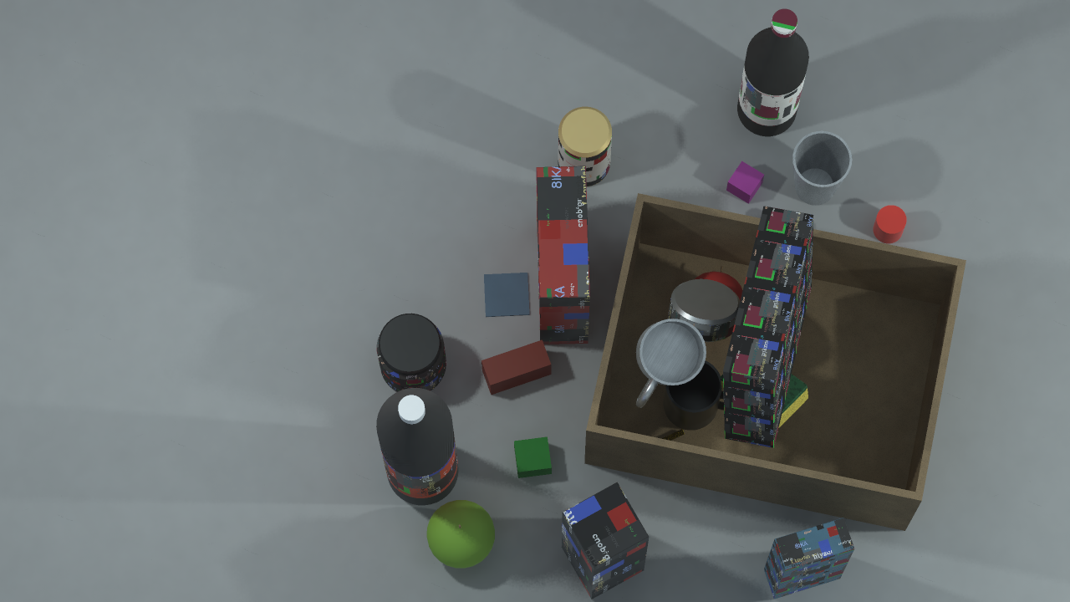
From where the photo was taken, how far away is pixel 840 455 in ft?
12.05

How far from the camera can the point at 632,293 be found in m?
3.73

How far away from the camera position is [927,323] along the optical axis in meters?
3.72

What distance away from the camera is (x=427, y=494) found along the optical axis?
360.6 cm

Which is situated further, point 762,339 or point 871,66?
point 871,66

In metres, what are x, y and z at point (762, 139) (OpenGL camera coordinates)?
(0.289, 0.205, -3.791)

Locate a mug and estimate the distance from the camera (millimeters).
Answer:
[669,355], 3580 millimeters

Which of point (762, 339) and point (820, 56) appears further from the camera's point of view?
point (820, 56)

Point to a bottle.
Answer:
(418, 446)

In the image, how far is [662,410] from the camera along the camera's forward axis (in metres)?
3.69

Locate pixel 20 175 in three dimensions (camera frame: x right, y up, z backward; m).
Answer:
(-0.651, 0.159, -3.783)

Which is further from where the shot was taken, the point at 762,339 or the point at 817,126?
the point at 817,126

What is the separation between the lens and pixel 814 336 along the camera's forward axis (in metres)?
3.71

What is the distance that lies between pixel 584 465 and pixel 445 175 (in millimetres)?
415

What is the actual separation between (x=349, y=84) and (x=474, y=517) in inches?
23.88

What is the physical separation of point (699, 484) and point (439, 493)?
12.50 inches

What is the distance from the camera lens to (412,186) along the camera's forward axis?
12.388 ft

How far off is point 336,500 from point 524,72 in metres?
0.60

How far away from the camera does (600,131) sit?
12.027ft
